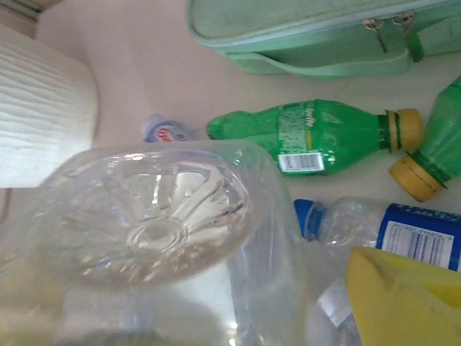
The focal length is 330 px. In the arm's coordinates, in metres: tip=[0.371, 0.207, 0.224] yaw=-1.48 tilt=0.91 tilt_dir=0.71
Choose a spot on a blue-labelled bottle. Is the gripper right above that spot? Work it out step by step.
Blue-labelled bottle: pixel (420, 235)
Going straight down, the gripper lands at: (352, 239)
Offset right in the picture ≈ 0.038 m
Offset up in the picture ≈ 0.004 m
Picture right, in the arm's axes = (cos(yaw), sin(yaw)) = (cos(-1.48), sin(-1.48)) = (0.091, -0.996)
Picture up, in the arm's axes = (-sin(yaw), cos(yaw)) = (0.996, 0.091)
Move = offset right * picture right + offset up * picture up = 0.038 * (0.091, -0.996) + 0.004 * (0.996, 0.091) = (0.007, -0.037) m
Goal = tip + move = (0.371, 0.207) + (0.007, -0.037) = (0.378, 0.170) m
Distance to move = sqrt(0.007^2 + (-0.037)^2) = 0.038 m
Lined up (within 0.02 m)? 0.038 >= 0.02, so no
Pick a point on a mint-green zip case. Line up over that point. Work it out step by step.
Mint-green zip case: pixel (332, 0)
Going straight down, the gripper lands at: (352, 239)
Offset right in the picture ≈ 0.011 m, after correcting for the viewing angle (in raw pixels, the point is left of the landing spot)
Offset up in the picture ≈ 0.152 m
Picture right, in the arm's axes = (cos(yaw), sin(yaw)) = (cos(-1.48), sin(-1.48)) = (0.091, -0.996)
Picture up, in the arm's axes = (-sin(yaw), cos(yaw)) = (0.996, 0.091)
Move = offset right * picture right + offset up * picture up = 0.011 * (0.091, -0.996) + 0.152 * (0.996, 0.091) = (0.152, 0.003) m
Goal = tip + move = (0.371, 0.207) + (0.152, 0.003) = (0.523, 0.210) m
Distance to move = sqrt(0.152^2 + 0.003^2) = 0.152 m
Lined up to begin with (within 0.02 m)? 0.152 >= 0.02, so no
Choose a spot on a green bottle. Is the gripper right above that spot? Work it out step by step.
Green bottle: pixel (306, 139)
Going straight down, the gripper lands at: (352, 239)
Offset right in the picture ≈ -0.024 m
Offset up in the picture ≈ 0.070 m
Picture right, in the arm's axes = (cos(yaw), sin(yaw)) = (cos(-1.48), sin(-1.48)) = (0.091, -0.996)
Picture up, in the arm's axes = (-sin(yaw), cos(yaw)) = (0.996, 0.091)
Move = offset right * picture right + offset up * picture up = -0.024 * (0.091, -0.996) + 0.070 * (0.996, 0.091) = (0.068, 0.030) m
Goal = tip + move = (0.371, 0.207) + (0.068, 0.030) = (0.439, 0.237) m
Distance to move = sqrt(0.068^2 + 0.030^2) = 0.074 m
Lined up (within 0.02 m)? 0.074 >= 0.02, so no
